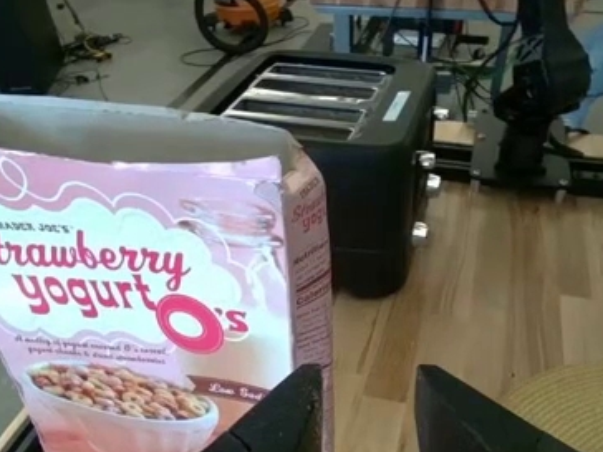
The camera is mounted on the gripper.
Tell me how much farther the gripper must advance to line up with the cereal box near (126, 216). I'd say 138 mm.
Vertical misalignment, gripper frame, to the cereal box: how much and which way? Around 8 mm up, I think.
Left or right: which way must the jaws travel to line up with the cereal box? Left, no doubt.
